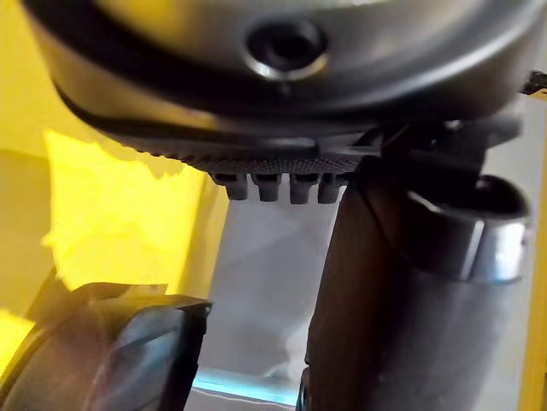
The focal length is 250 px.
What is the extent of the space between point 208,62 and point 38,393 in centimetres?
12.5

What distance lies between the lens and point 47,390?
3.52 inches

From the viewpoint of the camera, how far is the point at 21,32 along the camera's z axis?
0.08 metres

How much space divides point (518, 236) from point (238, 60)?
53mm

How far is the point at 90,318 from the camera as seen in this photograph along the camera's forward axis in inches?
4.22

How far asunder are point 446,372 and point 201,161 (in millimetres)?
76

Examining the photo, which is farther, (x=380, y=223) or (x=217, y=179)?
(x=217, y=179)

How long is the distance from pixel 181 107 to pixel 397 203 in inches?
1.69

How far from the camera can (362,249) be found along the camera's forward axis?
5.5 cm

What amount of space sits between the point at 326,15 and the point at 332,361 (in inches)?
2.86

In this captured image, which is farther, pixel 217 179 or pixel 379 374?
pixel 217 179

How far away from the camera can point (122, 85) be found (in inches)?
1.72

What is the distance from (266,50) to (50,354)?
128mm

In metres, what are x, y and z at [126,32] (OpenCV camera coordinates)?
(-0.024, -0.029, 0.039)

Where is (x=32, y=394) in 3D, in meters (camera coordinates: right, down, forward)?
(-0.090, 0.062, 0.088)

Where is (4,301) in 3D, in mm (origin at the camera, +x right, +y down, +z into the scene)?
(-98, 28, 87)

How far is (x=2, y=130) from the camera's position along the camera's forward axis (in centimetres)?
8.0

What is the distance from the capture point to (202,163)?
7.7 cm

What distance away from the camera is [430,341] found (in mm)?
47

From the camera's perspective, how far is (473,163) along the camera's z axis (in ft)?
0.17

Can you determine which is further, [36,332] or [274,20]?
[36,332]
